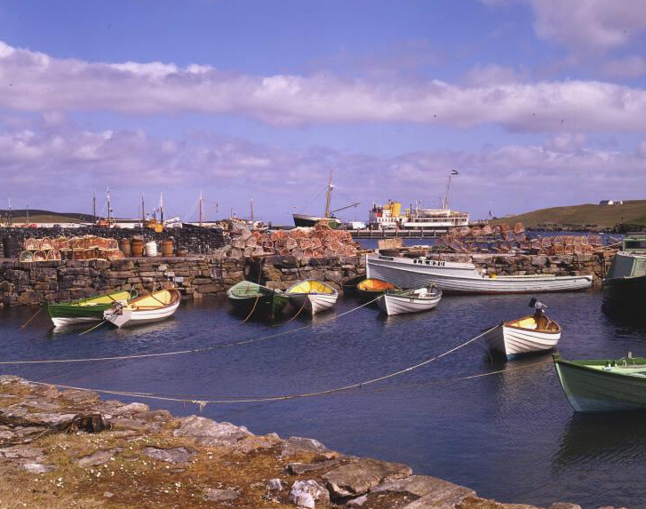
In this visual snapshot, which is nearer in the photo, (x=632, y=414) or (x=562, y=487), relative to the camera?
(x=562, y=487)

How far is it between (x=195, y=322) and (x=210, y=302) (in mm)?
7789

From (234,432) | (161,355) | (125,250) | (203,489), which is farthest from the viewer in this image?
(125,250)

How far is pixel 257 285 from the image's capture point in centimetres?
4391

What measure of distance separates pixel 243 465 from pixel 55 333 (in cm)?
2573

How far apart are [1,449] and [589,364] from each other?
16.3m

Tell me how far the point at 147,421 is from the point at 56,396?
3935 mm

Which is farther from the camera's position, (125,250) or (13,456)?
(125,250)

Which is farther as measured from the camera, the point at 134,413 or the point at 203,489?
the point at 134,413

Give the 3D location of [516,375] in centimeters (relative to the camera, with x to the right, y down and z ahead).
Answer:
(766, 478, 2516)

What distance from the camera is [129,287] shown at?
46.2m

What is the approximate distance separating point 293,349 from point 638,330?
19.1 m

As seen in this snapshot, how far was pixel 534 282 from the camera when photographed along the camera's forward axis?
5054 cm

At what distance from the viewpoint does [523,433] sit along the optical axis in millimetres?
18599

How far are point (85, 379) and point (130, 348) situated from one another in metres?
6.26

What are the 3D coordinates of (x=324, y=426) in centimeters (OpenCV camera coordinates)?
(6, 516, 1914)

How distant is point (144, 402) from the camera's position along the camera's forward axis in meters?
21.7

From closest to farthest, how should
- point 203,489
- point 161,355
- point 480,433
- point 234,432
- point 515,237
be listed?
point 203,489, point 234,432, point 480,433, point 161,355, point 515,237

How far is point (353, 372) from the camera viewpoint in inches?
1022

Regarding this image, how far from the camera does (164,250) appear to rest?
5246cm

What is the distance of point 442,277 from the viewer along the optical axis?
4885cm

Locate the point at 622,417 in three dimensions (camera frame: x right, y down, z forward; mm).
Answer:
(9148, 4996, 19411)

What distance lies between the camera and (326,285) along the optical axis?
44414 mm
